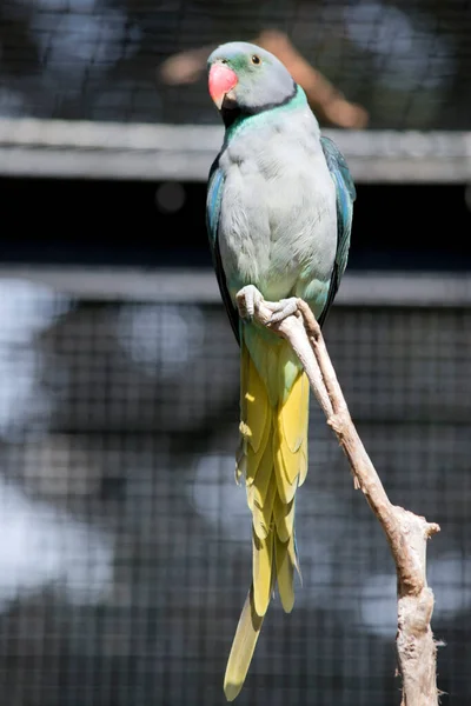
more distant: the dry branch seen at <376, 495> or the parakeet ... the parakeet
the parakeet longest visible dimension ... 0.381 metres
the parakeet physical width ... 0.067 metres
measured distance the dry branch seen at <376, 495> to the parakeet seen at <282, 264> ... 0.234 metres
